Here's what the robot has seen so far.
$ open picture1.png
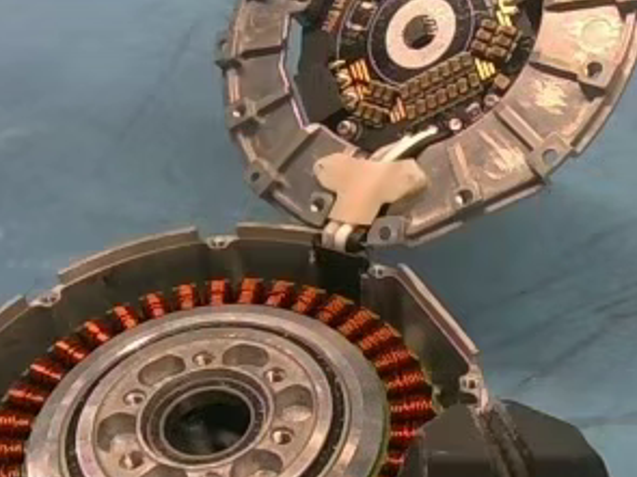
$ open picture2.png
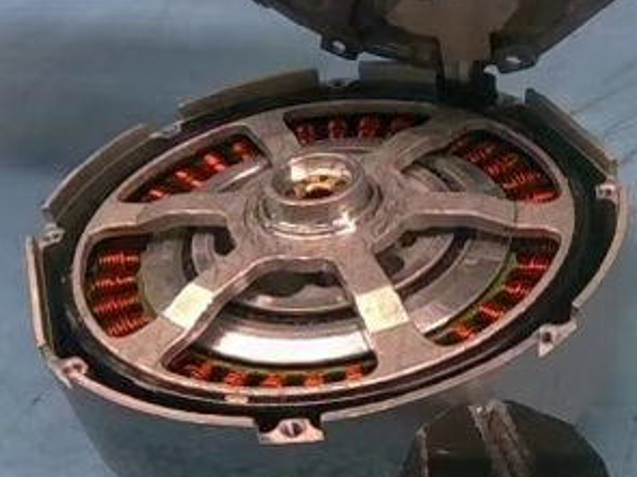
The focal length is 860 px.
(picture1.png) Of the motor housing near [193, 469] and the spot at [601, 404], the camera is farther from the spot at [601, 404].
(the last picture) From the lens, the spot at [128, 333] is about 12 cm away.
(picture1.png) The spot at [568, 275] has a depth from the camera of 21 cm.
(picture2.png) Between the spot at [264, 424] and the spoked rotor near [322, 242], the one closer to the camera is the spot at [264, 424].
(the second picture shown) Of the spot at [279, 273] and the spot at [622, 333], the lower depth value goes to the spot at [279, 273].
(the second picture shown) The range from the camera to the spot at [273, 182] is 14 cm.
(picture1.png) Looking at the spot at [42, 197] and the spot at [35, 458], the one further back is the spot at [42, 197].
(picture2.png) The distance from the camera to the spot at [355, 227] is 13 cm.
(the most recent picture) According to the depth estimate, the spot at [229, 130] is 16 cm from the camera.
